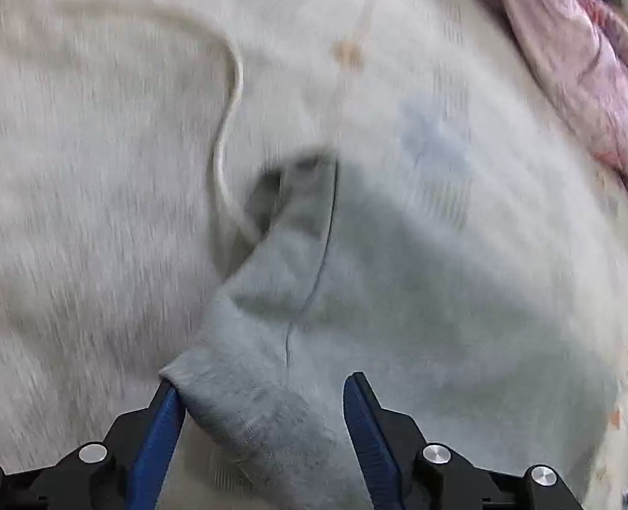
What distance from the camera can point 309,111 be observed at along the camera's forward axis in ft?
0.908

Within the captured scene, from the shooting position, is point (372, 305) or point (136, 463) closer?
point (136, 463)

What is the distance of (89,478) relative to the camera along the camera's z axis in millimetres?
58

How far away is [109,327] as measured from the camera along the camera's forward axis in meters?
0.174

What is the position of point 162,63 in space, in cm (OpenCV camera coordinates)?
(-10.1, -13.7, 22.9)

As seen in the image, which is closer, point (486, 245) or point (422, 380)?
point (422, 380)

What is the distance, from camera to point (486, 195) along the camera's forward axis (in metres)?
0.352

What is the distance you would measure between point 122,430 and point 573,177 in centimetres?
66.1

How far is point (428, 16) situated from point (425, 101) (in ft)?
0.627

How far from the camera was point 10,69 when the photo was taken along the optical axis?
6.80 inches

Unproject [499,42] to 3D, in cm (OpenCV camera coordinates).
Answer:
(33.0, -36.6, 52.7)

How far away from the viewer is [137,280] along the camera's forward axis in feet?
0.619

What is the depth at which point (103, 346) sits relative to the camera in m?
0.170

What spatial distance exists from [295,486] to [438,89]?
15.18 inches

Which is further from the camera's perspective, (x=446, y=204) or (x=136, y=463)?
(x=446, y=204)

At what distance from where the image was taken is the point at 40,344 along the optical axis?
153 mm

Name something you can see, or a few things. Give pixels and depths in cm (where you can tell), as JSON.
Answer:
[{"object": "grey garment", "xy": [420, 319]}, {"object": "fluffy white blanket", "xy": [15, 163], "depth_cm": 16.6}, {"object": "white cord", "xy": [220, 154]}]

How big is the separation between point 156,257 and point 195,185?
0.170ft
